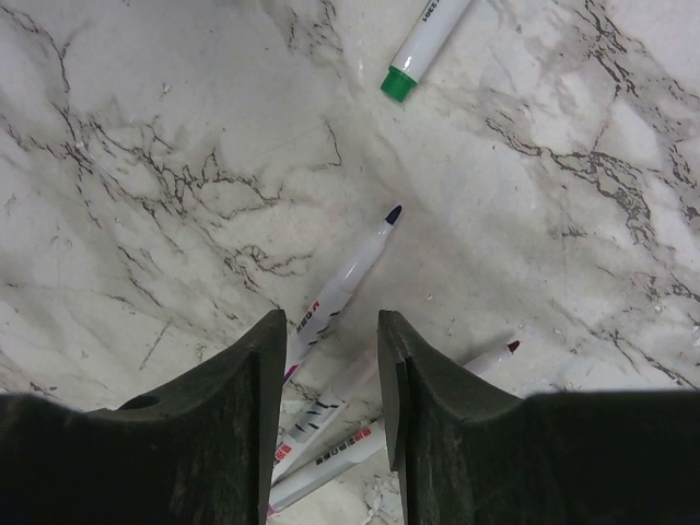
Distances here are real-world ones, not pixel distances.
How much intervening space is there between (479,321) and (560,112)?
0.247ft

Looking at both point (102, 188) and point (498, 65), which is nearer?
point (498, 65)

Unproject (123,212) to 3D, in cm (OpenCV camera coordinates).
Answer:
(-9.1, -2.1, 17.0)

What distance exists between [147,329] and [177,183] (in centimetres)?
6.5

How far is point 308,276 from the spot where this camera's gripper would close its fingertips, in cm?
2.3

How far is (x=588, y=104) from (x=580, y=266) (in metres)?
0.05

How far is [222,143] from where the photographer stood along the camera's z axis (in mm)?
156

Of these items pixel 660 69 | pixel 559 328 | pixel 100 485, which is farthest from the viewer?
pixel 559 328

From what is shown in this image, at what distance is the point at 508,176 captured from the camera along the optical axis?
14.4cm

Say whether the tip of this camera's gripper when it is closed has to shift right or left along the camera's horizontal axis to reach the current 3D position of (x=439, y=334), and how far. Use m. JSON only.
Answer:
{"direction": "right", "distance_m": 0.040}

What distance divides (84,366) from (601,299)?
21.5 cm

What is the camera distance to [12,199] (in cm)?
17.6

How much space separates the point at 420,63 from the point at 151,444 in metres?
0.12

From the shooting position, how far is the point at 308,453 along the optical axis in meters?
0.19

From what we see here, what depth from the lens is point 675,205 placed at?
13.8cm

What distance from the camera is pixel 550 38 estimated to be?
0.13 m

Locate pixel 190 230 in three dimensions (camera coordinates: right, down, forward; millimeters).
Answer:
(-63, -13, 167)

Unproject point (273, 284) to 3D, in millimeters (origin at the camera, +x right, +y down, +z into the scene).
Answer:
(-30, 8, 168)

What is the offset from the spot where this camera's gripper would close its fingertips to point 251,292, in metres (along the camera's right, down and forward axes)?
(-0.033, -0.007, 0.021)

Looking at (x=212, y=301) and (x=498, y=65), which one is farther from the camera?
(x=212, y=301)

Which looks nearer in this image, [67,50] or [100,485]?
[100,485]

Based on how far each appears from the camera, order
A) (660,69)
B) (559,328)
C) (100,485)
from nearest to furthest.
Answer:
(100,485) < (660,69) < (559,328)

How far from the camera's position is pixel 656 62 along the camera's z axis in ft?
0.42

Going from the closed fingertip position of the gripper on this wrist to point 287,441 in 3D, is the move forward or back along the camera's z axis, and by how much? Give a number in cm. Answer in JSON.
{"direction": "forward", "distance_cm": 2.8}

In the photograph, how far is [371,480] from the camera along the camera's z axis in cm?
18.5

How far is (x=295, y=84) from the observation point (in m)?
0.15

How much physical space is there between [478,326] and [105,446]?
138 millimetres
